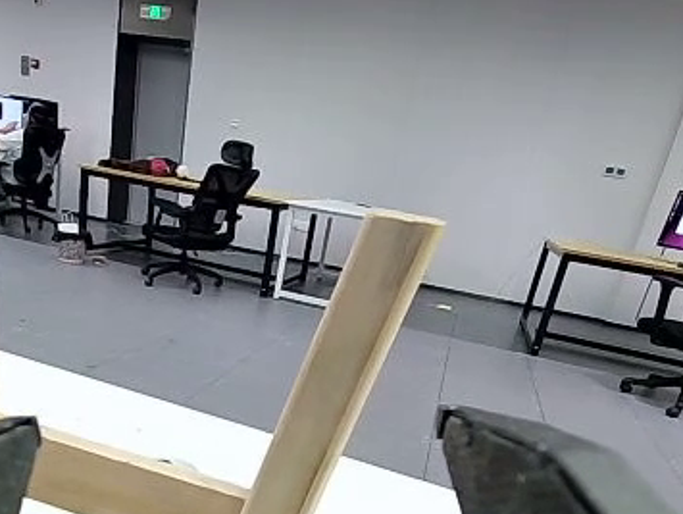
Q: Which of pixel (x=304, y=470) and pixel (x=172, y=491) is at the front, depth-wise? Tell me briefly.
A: Pixel (x=304, y=470) is nearer the lens.
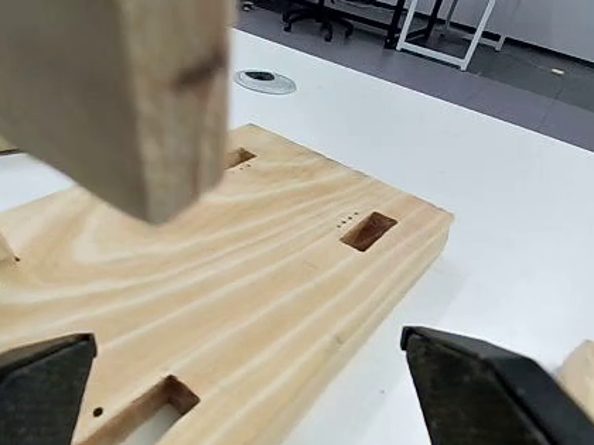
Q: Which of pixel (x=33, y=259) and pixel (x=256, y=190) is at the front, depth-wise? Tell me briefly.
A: Pixel (x=33, y=259) is nearer the lens.
